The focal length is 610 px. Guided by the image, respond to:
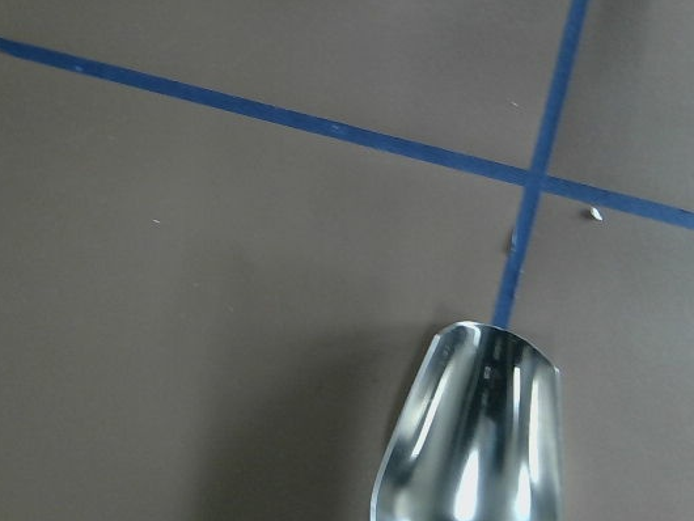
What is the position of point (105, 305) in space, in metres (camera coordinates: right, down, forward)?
(-0.146, 0.027, 0.374)

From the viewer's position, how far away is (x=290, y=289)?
1.199 ft

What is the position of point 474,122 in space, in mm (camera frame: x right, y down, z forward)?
(77, -83, 360)

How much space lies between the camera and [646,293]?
348 millimetres

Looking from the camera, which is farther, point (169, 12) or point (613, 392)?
point (169, 12)

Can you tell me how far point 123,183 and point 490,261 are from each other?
22.8 centimetres

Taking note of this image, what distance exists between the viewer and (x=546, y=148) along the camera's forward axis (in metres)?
0.356

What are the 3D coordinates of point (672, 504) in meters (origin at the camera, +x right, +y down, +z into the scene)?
(0.186, 0.140, 0.342)

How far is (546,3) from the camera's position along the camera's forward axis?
359mm

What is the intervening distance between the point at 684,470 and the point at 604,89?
0.227 meters

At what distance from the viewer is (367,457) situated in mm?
357

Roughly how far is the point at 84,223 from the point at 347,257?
163 mm

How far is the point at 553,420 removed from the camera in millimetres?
339

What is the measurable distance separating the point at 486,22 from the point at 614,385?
0.229m

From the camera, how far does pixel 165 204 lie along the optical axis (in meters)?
0.374

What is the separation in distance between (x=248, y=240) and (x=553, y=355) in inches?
7.62

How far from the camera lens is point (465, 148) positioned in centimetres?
36.0

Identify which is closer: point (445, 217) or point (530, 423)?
point (530, 423)

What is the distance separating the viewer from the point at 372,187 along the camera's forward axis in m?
0.364

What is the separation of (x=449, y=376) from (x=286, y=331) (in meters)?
0.100

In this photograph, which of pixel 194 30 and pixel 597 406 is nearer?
pixel 597 406
